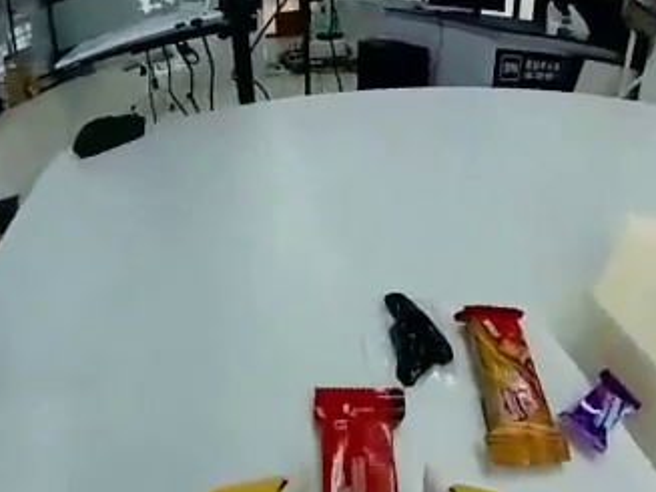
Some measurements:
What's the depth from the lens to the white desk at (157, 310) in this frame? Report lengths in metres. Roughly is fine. 0.23 m.
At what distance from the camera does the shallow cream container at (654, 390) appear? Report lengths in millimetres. 138 mm.
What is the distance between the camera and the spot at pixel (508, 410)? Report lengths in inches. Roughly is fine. 6 in.
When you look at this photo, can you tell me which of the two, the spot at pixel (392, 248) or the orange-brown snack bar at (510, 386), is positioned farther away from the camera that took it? The spot at pixel (392, 248).
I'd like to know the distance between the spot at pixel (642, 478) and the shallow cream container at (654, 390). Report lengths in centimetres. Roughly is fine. 4 cm.
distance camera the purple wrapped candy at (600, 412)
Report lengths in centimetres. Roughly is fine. 15 cm.
